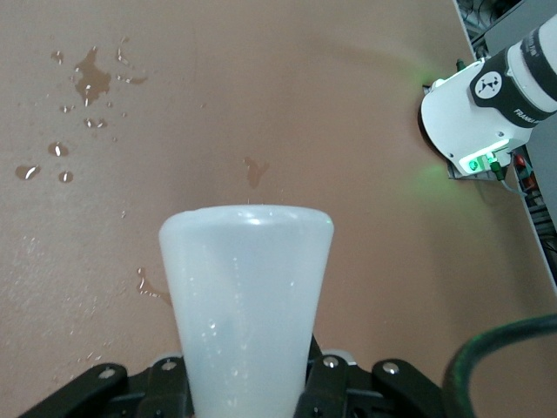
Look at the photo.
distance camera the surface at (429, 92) 61.1 centimetres
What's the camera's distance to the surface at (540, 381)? 52.0 centimetres
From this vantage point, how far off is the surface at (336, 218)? 44.3 centimetres
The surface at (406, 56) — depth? 62.7 centimetres
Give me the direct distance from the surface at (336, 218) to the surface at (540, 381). 42.6 centimetres
